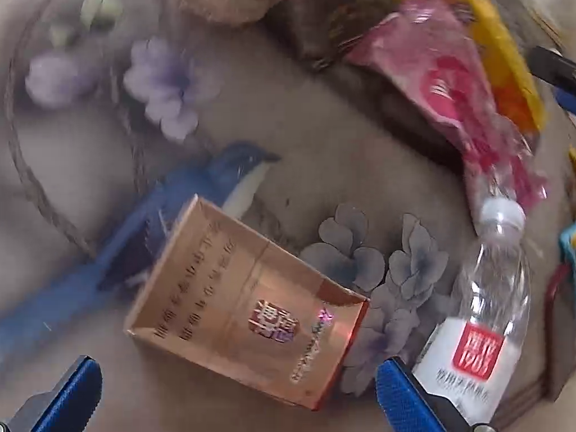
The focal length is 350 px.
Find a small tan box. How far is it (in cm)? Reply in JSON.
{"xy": [228, 301], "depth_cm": 12.3}
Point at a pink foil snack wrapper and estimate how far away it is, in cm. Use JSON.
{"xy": [422, 48], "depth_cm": 14.2}
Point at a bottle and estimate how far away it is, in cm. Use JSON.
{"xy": [468, 359], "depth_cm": 13.3}
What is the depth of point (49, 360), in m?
0.123
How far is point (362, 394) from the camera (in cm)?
17.0
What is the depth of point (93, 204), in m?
0.126
